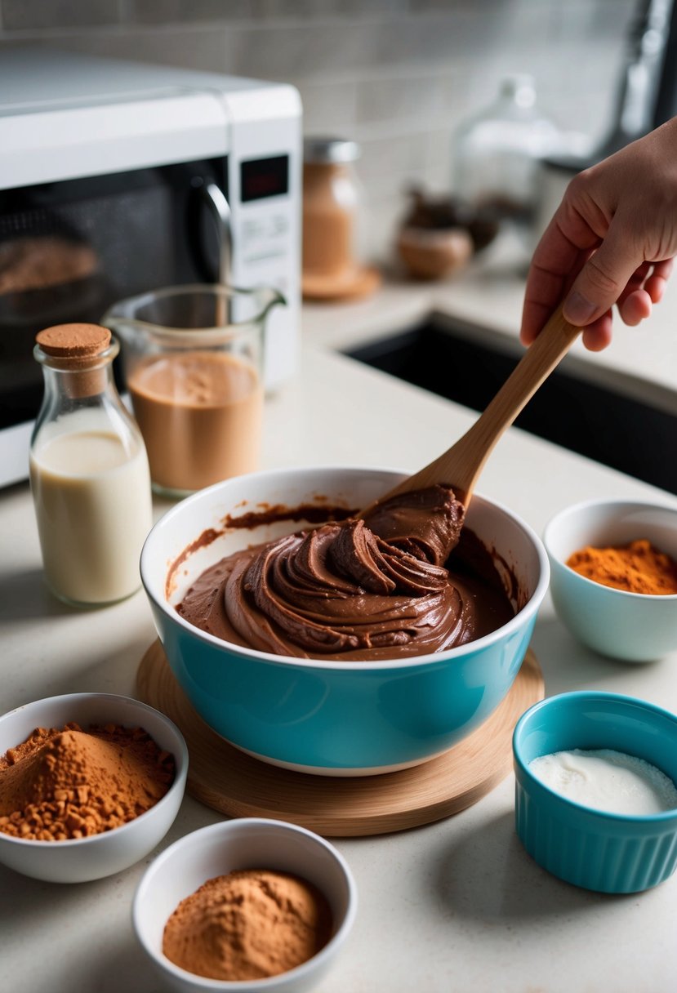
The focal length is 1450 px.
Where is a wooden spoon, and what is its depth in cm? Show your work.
Location: (496, 415)
Endpoints: (362, 514), (571, 326)
Apparent size = sqrt((571 - 362)^2 + (514 - 326)^2) = 281 px
Physical size ≈ 16.2 cm
Depth = focal length * physical size / apparent size = 1450 * 16.2 / 281 = 83.6 cm
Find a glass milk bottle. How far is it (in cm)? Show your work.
Location: (87, 470)
Endpoints: (75, 324), (100, 603)
Apparent size = sqrt((100 - 75)^2 + (603 - 324)^2) = 280 px
Physical size ≈ 16.7 cm
Depth = focal length * physical size / apparent size = 1450 * 16.7 / 280 = 86.5 cm
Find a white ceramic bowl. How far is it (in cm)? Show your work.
Location: (335, 689)
Endpoints: (144, 585), (510, 683)
Apparent size = sqrt((510 - 144)^2 + (683 - 585)^2) = 379 px
Physical size ≈ 18.9 cm
Depth = focal length * physical size / apparent size = 1450 * 18.9 / 379 = 72.3 cm
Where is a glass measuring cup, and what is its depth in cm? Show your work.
Location: (194, 380)
Endpoints: (193, 286), (201, 488)
Apparent size = sqrt((201 - 193)^2 + (488 - 286)^2) = 202 px
Physical size ≈ 13.8 cm
Depth = focal length * physical size / apparent size = 1450 * 13.8 / 202 = 99.1 cm
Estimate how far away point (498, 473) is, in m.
1.04
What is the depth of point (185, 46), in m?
1.26
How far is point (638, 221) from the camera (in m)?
0.82
